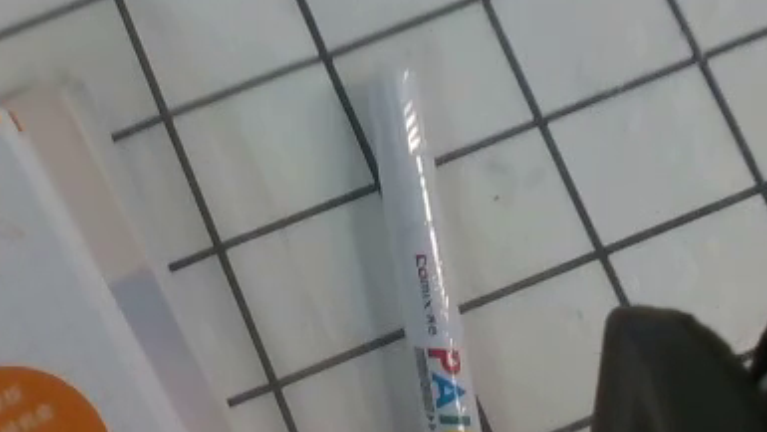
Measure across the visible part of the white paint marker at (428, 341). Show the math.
Real span ≈ 1.4 cm
Endpoints: (409, 345), (462, 336)
Apparent span = √((462 − 409)² + (345 − 336)²) = 54 px
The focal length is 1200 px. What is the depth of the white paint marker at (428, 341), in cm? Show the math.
Distance from the camera = focal length × real span ÷ apparent span = 1200 × 1.4 ÷ 54 = 31.1 cm
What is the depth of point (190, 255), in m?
0.323
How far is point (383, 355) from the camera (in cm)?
31.9
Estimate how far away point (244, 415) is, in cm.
31.7
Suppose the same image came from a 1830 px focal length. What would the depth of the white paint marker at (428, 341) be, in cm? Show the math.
Distance from the camera = focal length × real span ÷ apparent span = 1830 × 1.4 ÷ 54 = 47.4 cm
